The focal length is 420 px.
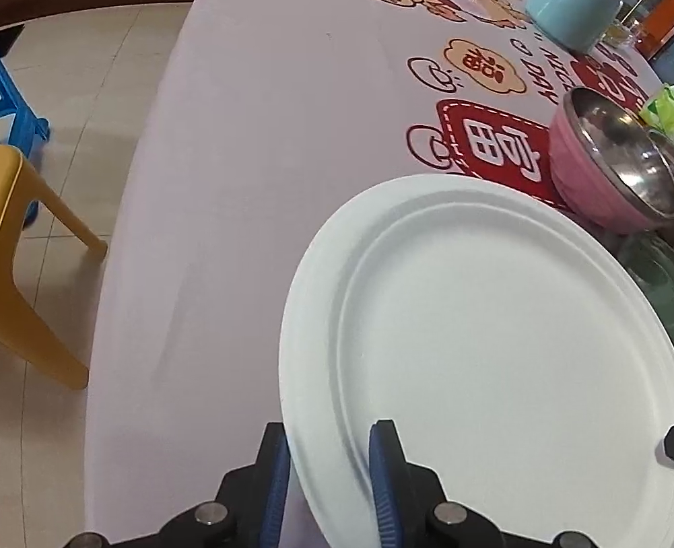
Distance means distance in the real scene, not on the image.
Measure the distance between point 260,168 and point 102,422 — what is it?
152 mm

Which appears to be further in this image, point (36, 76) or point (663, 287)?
point (36, 76)

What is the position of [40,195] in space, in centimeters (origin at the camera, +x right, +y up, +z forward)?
(-51.8, 15.9, 58.8)

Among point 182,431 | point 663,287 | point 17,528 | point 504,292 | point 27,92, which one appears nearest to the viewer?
point 182,431

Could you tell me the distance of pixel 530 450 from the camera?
0.478 feet

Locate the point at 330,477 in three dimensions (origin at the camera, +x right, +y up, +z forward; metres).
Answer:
(-0.002, -0.057, 0.108)

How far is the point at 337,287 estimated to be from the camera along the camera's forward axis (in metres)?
0.140

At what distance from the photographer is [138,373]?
0.526 ft

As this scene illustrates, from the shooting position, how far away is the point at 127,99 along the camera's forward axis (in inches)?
45.25

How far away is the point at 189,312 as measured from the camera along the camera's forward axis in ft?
0.584

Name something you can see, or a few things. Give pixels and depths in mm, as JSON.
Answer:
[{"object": "round white paper plate", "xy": [495, 361], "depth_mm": 161}]

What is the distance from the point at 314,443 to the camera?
0.362 feet

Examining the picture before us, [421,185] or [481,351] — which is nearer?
[481,351]

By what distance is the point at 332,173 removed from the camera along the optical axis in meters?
0.233

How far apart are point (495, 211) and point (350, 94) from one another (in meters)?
0.139

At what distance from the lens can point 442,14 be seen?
0.376 m

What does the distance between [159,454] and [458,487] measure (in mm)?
120

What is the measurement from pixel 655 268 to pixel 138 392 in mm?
387
